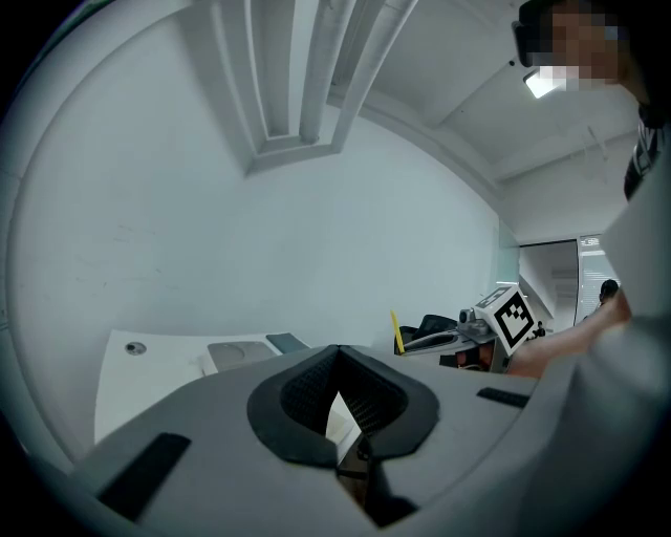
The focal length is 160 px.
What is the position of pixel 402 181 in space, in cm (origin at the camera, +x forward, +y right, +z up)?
(109.5, 51.1, 67.1)

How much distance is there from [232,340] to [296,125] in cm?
129.9

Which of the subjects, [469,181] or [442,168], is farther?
[469,181]

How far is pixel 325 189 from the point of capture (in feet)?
3.141

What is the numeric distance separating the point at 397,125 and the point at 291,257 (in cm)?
180.1

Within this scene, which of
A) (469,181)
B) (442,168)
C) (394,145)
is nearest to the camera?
(394,145)

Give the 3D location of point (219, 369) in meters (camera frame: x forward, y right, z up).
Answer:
(0.274, -0.266, -0.233)

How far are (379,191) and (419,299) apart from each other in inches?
33.34

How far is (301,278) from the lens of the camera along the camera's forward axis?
2.966 feet

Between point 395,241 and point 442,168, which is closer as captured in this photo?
point 395,241

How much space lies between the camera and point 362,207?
1.007 m

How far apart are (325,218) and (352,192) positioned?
273 mm

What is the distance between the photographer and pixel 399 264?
41.56 inches

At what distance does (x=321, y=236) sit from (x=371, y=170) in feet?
2.102

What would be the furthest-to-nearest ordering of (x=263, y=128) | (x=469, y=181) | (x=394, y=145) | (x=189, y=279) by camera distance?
(x=469, y=181)
(x=394, y=145)
(x=263, y=128)
(x=189, y=279)

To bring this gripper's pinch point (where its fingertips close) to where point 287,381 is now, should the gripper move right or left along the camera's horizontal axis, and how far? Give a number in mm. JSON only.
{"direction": "left", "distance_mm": 29}

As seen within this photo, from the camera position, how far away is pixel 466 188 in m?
1.311

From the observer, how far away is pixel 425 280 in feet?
3.622

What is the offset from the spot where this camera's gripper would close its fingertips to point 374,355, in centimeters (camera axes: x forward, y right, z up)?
(-2.4, 1.5, 0.1)

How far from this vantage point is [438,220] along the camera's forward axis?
1.162 meters

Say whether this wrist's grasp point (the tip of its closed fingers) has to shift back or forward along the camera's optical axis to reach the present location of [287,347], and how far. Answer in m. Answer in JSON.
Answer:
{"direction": "forward", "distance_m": 0.531}

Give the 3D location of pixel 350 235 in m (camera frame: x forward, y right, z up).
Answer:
(0.981, 0.089, 0.204)

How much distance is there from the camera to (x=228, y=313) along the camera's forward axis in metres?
0.794

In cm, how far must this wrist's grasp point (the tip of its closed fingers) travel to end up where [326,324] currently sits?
87.1

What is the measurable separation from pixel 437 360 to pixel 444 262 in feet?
4.127

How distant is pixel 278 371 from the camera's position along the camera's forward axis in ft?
0.209

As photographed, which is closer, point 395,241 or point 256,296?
point 256,296
